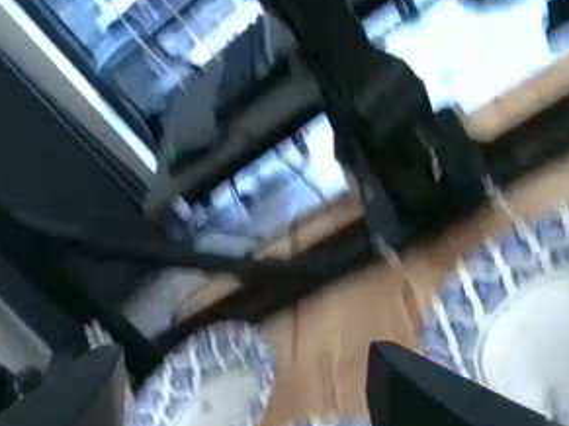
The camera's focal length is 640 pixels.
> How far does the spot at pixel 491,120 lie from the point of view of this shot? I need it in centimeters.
About 69.5 cm.
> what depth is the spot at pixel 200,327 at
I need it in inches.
Approximately 28.8 in.
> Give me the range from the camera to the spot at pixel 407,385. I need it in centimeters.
Around 9.0 cm.
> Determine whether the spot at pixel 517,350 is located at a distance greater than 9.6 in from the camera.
yes
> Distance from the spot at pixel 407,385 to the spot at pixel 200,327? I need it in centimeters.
~66.0 cm
